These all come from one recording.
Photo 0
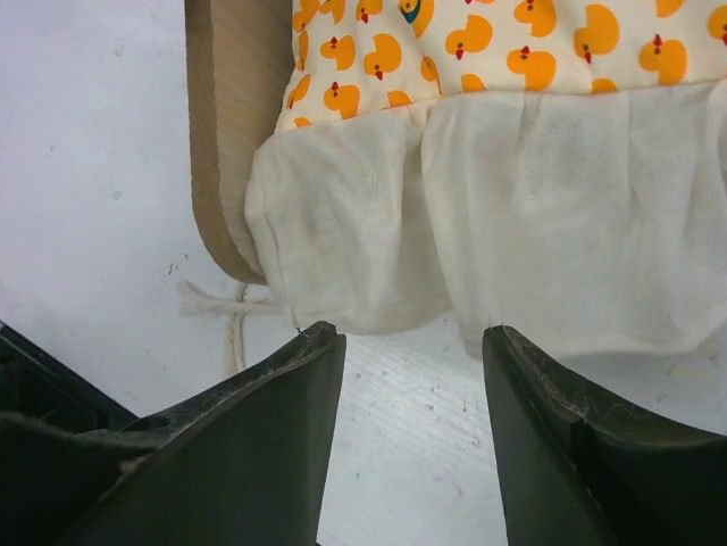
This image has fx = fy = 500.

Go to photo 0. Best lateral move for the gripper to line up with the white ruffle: right.
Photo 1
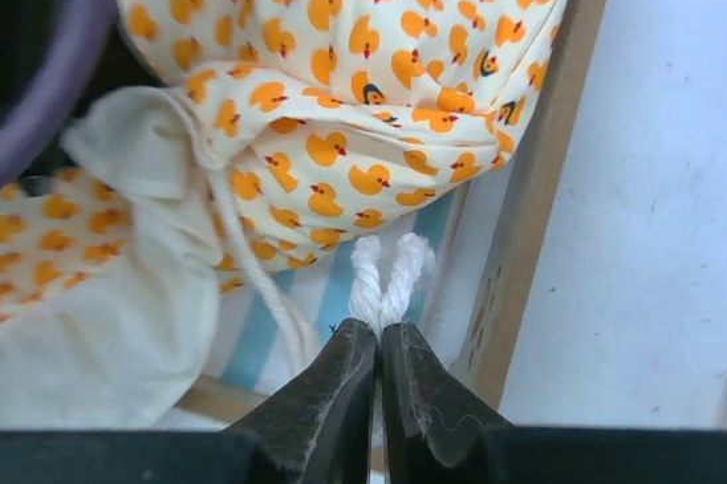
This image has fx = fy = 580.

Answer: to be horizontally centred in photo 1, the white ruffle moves right.
